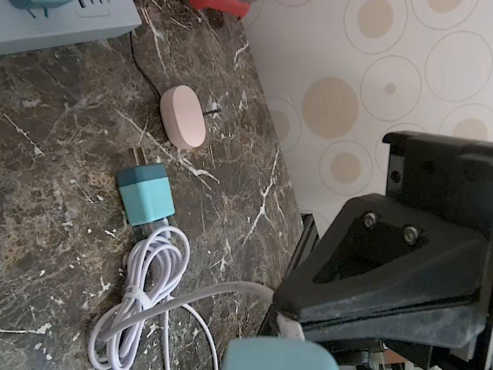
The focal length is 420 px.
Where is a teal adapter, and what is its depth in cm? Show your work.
Pixel: (145, 190)
Edge pixels: (138, 166), (153, 221)
Apparent size = sqrt((153 - 138)**2 + (221 - 166)**2) = 57 px
Physical size ~ 4.5 cm
Distance from the camera = focal length * physical size / apparent size = 420 * 4.5 / 57 = 33.2 cm
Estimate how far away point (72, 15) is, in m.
0.30
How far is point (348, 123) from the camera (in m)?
0.79
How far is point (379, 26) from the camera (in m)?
0.71
